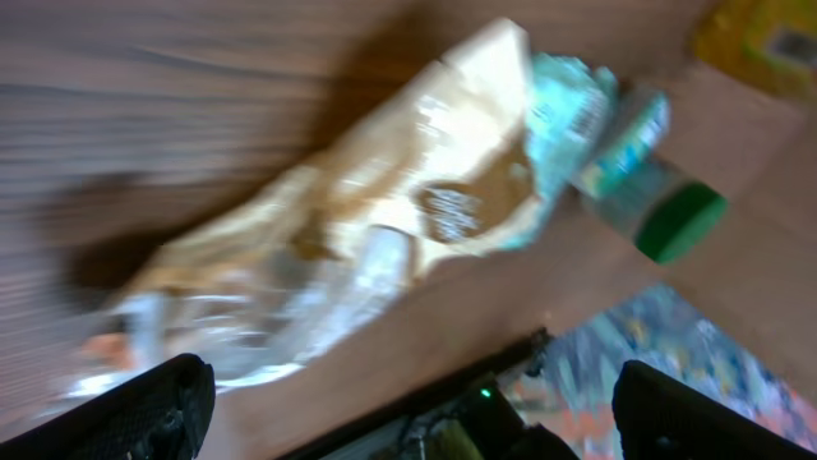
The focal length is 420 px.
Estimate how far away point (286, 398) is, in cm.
31.3
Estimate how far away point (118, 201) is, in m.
0.149
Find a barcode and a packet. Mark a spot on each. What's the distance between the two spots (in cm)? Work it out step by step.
Barcode: pixel (585, 123), depth: about 24.3 cm
Packet: pixel (432, 187), depth: about 16.6 cm
Offset in the image plane: about 10.5 cm
Depth offset = 24.3 - 16.6 = 7.7 cm
Total distance = sqrt(offset in the image plane^2 + depth offset^2) = sqrt(10.5^2 + 7.7^2) = 13.0 cm
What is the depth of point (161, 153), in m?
0.146
